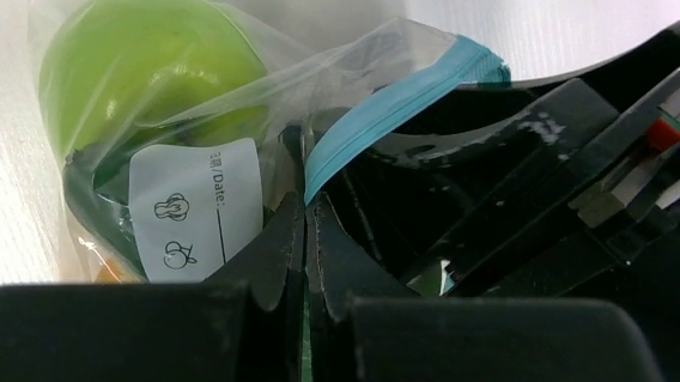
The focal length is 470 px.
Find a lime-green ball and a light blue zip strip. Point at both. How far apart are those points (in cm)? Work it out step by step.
Lime-green ball: at (141, 56), depth ≈ 16.0 cm
Light blue zip strip: at (468, 60), depth ≈ 13.7 cm
Offset in the image plane ≈ 10.4 cm
Depth offset = 16.0 - 13.7 = 2.3 cm
Total distance = sqrt(offset in the image plane^2 + depth offset^2) = sqrt(10.4^2 + 2.3^2) = 10.7 cm
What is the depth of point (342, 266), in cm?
8.7
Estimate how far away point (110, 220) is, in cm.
13.7
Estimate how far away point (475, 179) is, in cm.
12.1
